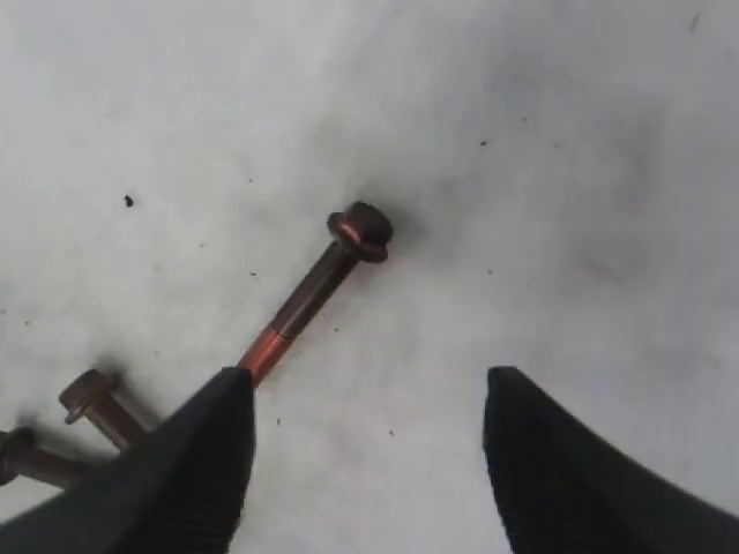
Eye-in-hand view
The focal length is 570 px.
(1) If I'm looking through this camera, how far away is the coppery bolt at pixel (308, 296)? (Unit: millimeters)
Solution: Its depth is about 165 millimeters.
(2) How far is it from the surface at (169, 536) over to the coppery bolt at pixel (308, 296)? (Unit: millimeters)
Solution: Approximately 96 millimeters.
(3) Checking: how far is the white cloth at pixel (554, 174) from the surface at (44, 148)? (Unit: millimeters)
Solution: Approximately 169 millimeters.
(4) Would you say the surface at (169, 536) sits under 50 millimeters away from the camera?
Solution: no
